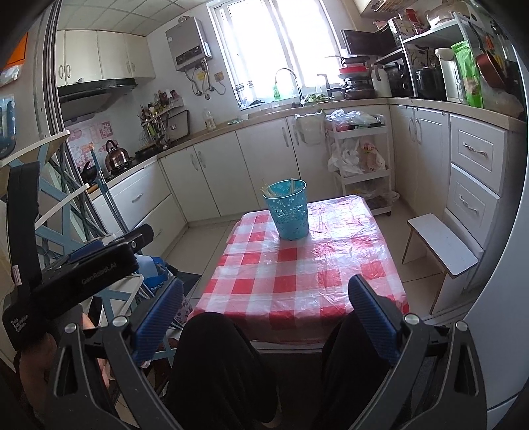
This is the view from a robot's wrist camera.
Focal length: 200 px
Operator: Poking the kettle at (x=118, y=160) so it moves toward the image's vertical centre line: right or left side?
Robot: left
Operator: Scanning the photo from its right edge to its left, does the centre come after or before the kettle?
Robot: before
